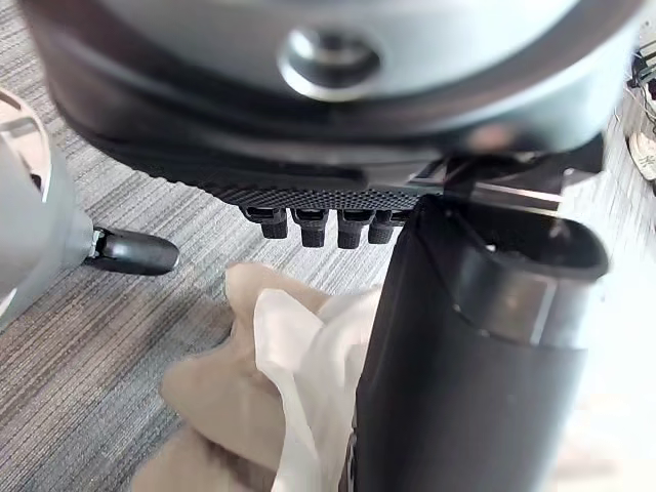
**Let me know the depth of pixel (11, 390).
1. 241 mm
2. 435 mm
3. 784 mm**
2

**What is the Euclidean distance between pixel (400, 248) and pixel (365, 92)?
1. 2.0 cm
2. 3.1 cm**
2

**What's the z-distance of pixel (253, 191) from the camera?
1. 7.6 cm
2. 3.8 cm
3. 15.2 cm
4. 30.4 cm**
1

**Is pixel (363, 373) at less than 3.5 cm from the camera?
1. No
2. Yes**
1

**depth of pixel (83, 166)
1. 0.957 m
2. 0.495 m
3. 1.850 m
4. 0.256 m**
2

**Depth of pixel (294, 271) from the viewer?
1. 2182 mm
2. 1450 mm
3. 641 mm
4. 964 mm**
3

